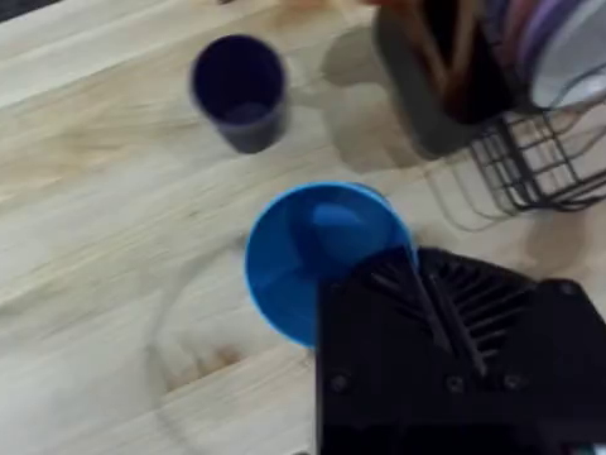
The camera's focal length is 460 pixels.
Operator: Depth reading at pixel (x=230, y=247), in cm?
Robot: The depth is 44.2 centimetres.
Operator: Is pixel (x=139, y=359) nearer to the point the photo was taken from than pixel (x=198, y=67)? Write 1 for yes and 0 for no.
Robot: 0
Operator: How much distance separates the camera from the dark navy cup at (x=237, y=86), in cm?
Robot: The depth is 43.0 centimetres.
Operator: Say the depth of the rack at (x=595, y=140). Measure in cm.
Robot: I'd estimate 46.1 centimetres.
